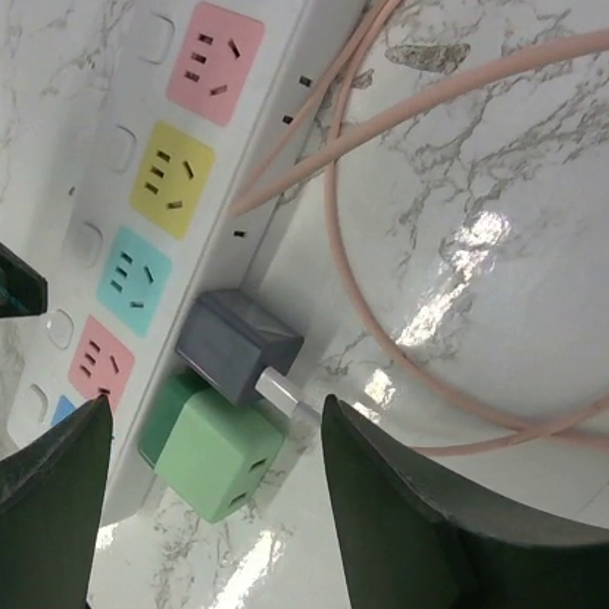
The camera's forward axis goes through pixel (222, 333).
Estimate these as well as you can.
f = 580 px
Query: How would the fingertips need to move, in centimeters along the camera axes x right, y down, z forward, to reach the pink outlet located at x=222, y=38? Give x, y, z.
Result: (0.2, -11.9, 4.1)
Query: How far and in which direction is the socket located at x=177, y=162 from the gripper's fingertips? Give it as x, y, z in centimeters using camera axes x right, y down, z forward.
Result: (-1.4, -8.2, 5.7)
